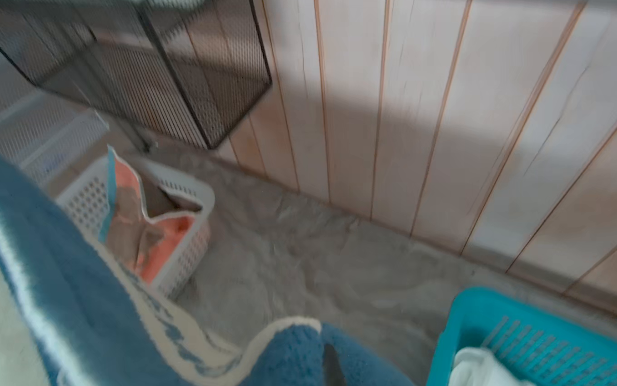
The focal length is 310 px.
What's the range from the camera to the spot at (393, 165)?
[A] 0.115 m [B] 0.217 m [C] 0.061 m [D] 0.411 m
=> D
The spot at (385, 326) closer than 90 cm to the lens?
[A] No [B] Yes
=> B
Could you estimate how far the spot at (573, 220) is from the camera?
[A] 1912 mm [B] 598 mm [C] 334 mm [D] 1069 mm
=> C
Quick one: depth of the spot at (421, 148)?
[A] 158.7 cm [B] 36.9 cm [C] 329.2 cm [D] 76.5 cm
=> B
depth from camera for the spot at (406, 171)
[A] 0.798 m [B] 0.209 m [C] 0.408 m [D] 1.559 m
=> C
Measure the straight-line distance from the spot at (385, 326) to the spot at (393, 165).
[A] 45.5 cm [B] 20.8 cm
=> B
